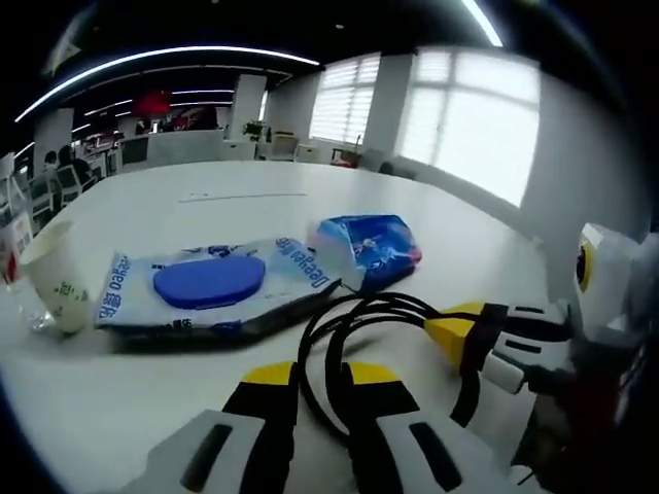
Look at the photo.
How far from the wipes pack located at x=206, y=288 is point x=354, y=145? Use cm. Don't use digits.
three hundred forty-four centimetres

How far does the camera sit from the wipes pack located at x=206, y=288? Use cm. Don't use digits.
sixteen centimetres

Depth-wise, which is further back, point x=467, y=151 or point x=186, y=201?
point x=467, y=151

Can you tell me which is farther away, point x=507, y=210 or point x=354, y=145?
point x=354, y=145

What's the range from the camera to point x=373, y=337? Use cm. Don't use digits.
eighteen centimetres

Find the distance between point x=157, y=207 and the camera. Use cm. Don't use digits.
thirty-two centimetres

